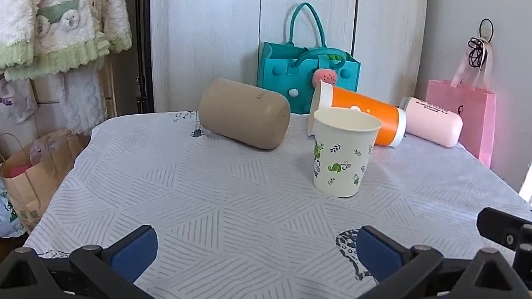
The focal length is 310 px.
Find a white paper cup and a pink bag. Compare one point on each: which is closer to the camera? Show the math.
White paper cup: pixel (345, 134), depth: about 27.9 cm
Pink bag: pixel (475, 104), depth: about 77.5 cm
Compare the depths: 27.9 < 77.5
Closer to the camera: white paper cup
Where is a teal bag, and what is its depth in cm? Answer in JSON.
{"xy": [287, 66], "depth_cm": 81.9}
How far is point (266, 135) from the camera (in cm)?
37.8
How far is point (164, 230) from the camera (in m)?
0.257
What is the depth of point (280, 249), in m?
0.245
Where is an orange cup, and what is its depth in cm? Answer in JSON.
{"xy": [327, 94], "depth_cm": 39.9}
